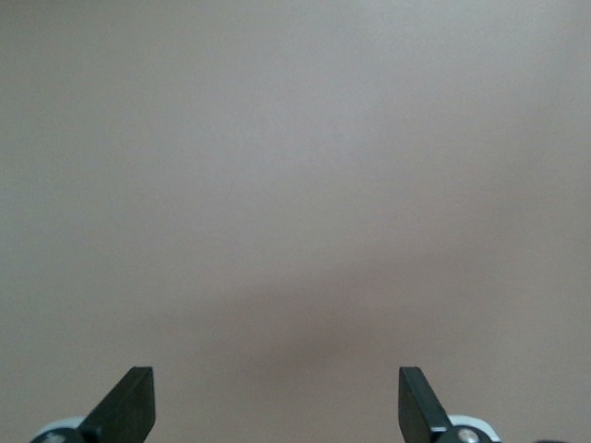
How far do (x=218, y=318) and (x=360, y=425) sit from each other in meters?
0.210

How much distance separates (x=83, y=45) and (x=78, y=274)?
0.820 feet

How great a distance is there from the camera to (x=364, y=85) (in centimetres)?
45.7

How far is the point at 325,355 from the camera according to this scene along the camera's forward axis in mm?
482

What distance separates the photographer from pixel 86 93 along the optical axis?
453 millimetres

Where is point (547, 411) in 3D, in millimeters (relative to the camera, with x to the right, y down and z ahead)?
(299, 225, 484)

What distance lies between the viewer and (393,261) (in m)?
0.476

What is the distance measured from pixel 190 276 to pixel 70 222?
145mm

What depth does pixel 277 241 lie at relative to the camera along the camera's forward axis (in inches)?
18.62

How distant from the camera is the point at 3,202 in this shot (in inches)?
18.03

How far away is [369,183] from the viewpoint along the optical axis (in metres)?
0.468

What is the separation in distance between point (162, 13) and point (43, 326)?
1.215 ft

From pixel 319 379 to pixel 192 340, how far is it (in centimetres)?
15.2

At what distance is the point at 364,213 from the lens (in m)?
0.471

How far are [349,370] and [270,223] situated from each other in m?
0.194

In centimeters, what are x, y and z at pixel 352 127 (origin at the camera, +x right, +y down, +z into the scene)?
(6.4, -10.5, 46.1)

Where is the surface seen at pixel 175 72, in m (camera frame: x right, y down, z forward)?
(-0.131, -0.163, 0.453)

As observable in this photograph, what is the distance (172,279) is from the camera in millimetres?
473
